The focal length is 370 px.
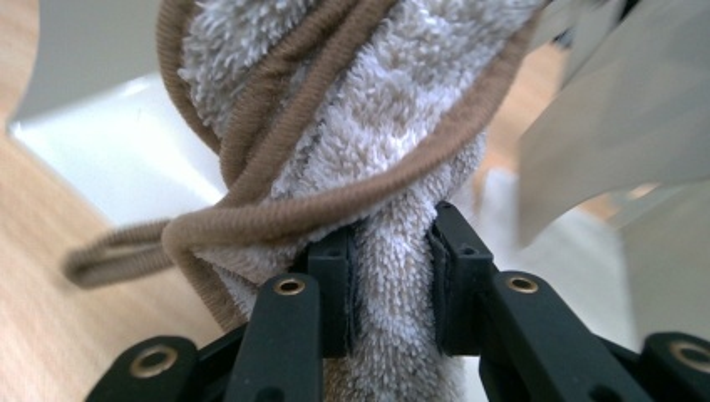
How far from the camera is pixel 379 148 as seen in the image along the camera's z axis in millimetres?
79

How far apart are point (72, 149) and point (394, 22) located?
5.42 inches

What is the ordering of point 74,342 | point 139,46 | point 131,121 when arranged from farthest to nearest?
point 139,46
point 131,121
point 74,342

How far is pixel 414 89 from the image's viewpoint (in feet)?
0.26

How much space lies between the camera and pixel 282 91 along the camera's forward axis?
0.08 m

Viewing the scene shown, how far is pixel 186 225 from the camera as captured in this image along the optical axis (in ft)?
0.26

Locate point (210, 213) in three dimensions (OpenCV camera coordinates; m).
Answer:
(-0.032, 0.003, 0.080)

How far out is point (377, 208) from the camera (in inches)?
3.19

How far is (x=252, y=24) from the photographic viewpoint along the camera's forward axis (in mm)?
74

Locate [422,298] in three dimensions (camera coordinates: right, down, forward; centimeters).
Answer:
(1.5, 2.1, 7.9)

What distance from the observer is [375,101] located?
78 millimetres

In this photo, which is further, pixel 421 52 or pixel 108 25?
pixel 108 25

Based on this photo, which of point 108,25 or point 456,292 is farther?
point 108,25

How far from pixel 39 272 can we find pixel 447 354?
125mm

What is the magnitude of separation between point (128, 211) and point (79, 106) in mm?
60

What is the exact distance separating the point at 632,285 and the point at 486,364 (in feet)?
0.58

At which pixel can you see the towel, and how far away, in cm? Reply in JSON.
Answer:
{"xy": [360, 108], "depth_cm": 7.9}

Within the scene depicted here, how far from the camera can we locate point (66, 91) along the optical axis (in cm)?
15.8
